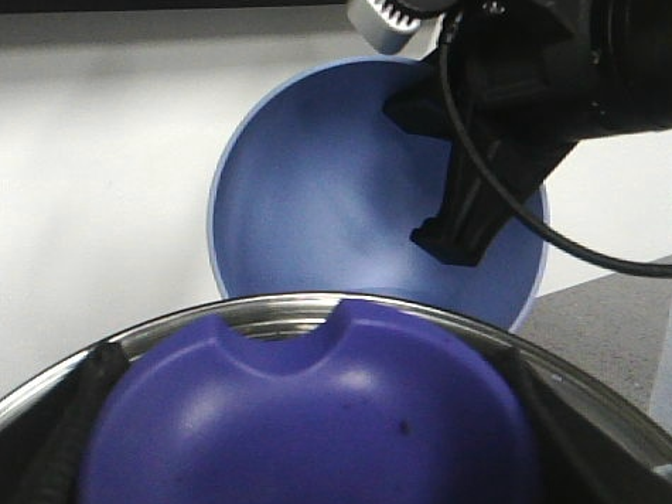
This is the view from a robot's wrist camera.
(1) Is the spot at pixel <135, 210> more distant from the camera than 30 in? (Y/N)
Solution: N
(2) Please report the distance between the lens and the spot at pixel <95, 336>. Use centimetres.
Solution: 47.7
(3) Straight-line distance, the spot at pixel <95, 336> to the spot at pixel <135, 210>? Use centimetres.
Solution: 9.2
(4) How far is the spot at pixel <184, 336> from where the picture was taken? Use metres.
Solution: 0.111
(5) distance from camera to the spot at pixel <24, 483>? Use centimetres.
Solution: 7.2
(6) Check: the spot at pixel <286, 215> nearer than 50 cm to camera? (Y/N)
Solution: Y
